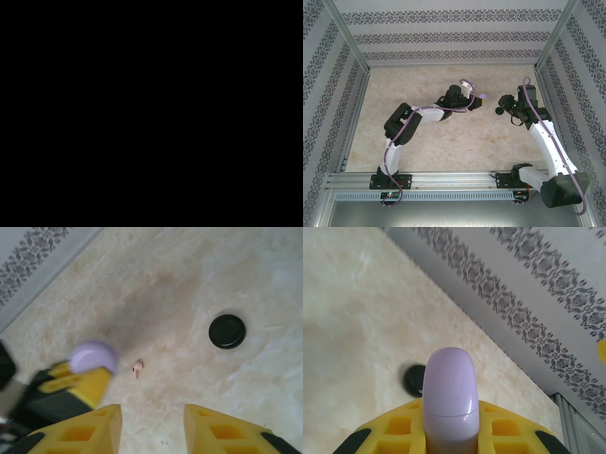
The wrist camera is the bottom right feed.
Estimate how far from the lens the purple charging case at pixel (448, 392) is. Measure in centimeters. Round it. 6 centimeters
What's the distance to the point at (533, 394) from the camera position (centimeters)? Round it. 45 centimeters
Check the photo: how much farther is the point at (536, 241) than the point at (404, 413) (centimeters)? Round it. 35 centimeters
